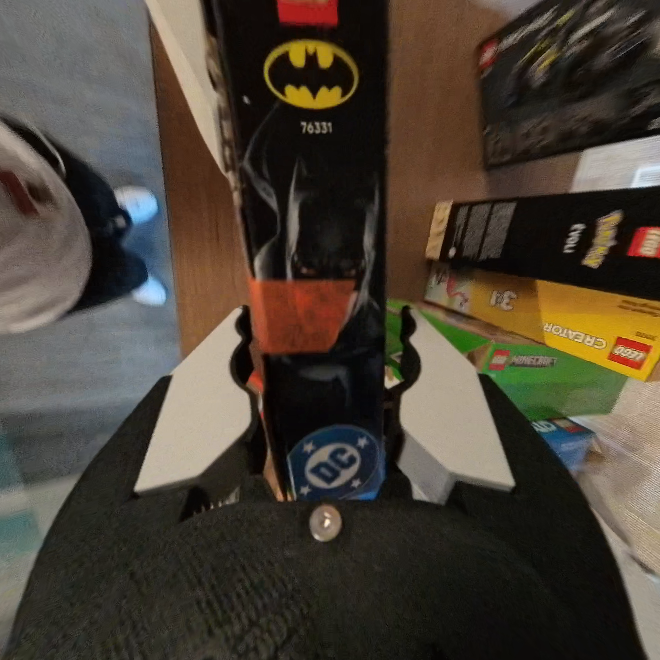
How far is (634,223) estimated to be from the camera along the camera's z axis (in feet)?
0.656

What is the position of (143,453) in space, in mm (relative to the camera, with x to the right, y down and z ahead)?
(-45, 29, 66)

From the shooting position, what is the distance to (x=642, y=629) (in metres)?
0.332

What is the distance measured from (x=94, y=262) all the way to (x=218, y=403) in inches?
21.90

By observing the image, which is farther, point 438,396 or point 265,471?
point 265,471

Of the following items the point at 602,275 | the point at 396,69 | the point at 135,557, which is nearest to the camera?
the point at 135,557

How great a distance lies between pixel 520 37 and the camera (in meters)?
0.296

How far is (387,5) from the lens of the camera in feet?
0.237

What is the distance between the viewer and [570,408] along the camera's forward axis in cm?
32.6

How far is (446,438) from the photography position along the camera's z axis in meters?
0.069

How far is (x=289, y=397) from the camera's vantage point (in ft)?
0.341

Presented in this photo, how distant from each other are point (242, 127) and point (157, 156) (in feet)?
4.881

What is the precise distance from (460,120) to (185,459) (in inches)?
18.59

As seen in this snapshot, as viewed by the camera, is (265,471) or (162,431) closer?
(162,431)

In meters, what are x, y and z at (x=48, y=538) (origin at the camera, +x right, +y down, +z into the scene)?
(-0.053, 0.039, 0.052)

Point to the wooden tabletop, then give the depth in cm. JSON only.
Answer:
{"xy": [200, 214], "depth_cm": 29.5}

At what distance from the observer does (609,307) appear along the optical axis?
22.6 cm

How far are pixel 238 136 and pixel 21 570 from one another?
8.860ft
